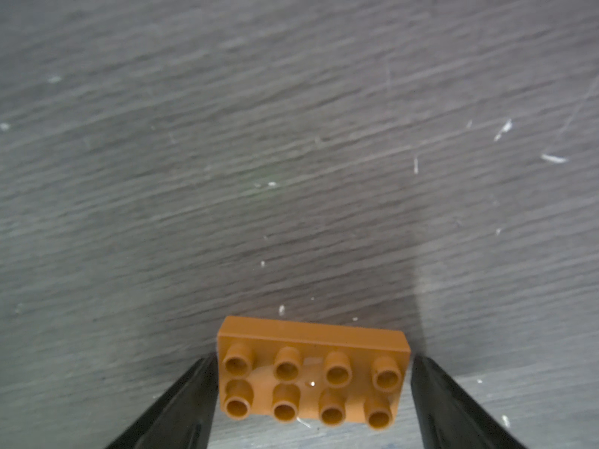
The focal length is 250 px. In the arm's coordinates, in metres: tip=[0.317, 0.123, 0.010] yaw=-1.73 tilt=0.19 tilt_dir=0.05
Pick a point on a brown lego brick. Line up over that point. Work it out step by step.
Brown lego brick: at (311, 381)
Going straight down, the gripper lands at: (324, 369)
Offset right in the image ~ -0.004 m
Offset up in the image ~ 0.004 m
Image right, in the arm's axes = (cos(yaw), sin(yaw)) = (cos(-1.73), sin(-1.73)) = (-0.159, -0.987)
Image up, in the arm's axes = (-sin(yaw), cos(yaw)) = (0.987, -0.159)
Move = offset right * image right + offset up * image up = -0.004 * (-0.159, -0.987) + 0.004 * (0.987, -0.159) = (0.005, 0.003) m
New position = tip + move = (0.317, 0.123) + (0.005, 0.003) = (0.322, 0.126) m
Length of the move = sqrt(0.005**2 + 0.003**2) = 0.006 m
Lined up to begin with (within 0.02 m)? 0.006 < 0.02, so yes
